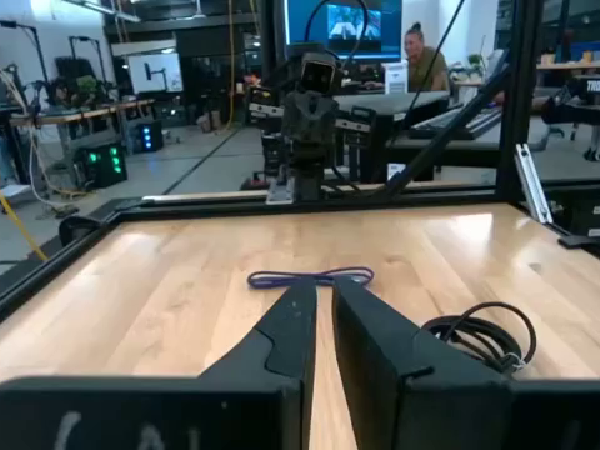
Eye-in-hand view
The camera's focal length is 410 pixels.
the spot at (79, 39) depth from viewpoint: 501.8 cm.
the spot at (279, 326) depth estimate: 7.4 cm.
camera distance difference the spot at (93, 168) vs the spot at (194, 295): 392.0 cm.
range to the spot at (579, 289): 45.7 cm.
the spot at (275, 360) vs the spot at (530, 189) nearer: The spot at (275, 360).
point-to-point distance the spot at (194, 295)–the spot at (579, 289): 44.0 cm.
line length the spot at (79, 39) to the spot at (275, 360): 617.2 cm.
